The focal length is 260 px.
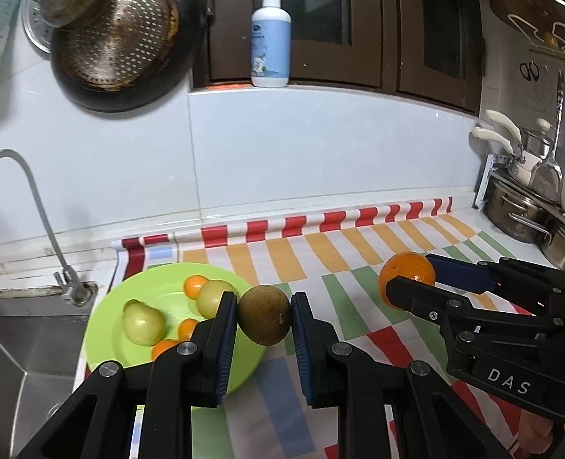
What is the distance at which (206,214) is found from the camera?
0.419 meters

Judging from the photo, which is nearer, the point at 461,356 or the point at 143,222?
the point at 461,356

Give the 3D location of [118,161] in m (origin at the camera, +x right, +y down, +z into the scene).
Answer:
(-0.242, -0.103, 0.327)

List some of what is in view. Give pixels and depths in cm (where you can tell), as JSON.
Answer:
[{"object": "round brown-green fruit", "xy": [266, 315], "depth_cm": 10.8}, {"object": "orange", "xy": [406, 274], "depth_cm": 15.0}, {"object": "lime green plate", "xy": [113, 310], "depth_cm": 26.7}, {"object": "pump bottle", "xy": [271, 42], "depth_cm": 31.1}, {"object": "steel sink", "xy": [2, 361]}]

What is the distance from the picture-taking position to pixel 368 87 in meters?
0.453

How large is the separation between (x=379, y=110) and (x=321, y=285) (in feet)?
1.036

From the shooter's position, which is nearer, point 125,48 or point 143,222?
point 125,48

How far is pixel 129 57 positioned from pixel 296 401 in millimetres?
423

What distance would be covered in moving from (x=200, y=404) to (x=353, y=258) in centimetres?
37.4

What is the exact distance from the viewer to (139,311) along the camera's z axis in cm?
23.5

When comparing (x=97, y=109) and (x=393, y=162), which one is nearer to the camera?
(x=97, y=109)

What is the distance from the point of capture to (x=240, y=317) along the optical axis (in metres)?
0.112

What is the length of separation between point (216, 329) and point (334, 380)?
0.046 metres

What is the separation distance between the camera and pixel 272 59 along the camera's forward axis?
0.327 metres

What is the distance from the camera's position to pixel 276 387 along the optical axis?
22.4 cm

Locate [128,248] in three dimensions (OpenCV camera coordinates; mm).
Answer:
(-252, 30, 378)

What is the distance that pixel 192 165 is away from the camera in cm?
37.0

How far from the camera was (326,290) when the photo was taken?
0.347 meters
